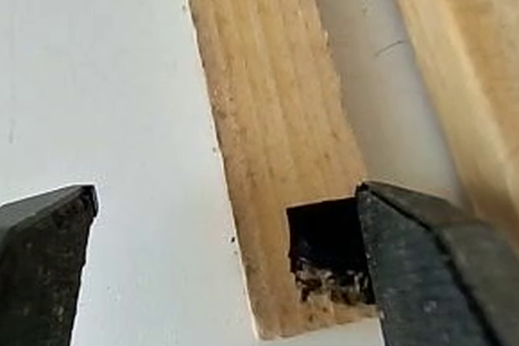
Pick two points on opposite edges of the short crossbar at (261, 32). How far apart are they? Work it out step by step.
Actual size ≈ 2.7 cm
Endpoints: (198, 45), (321, 20)
Apparent size = √((321 - 198)² + (45 - 20)²) = 126 px
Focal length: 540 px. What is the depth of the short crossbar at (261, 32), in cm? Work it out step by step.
Distance = focal length × actual size / apparent size = 540 × 2.7 / 126 = 11.6 cm
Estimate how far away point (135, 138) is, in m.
0.119
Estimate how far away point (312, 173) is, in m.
0.106
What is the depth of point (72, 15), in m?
0.131
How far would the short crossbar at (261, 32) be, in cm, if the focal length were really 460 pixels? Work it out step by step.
Distance = focal length × actual size / apparent size = 460 × 2.7 / 126 = 9.9 cm
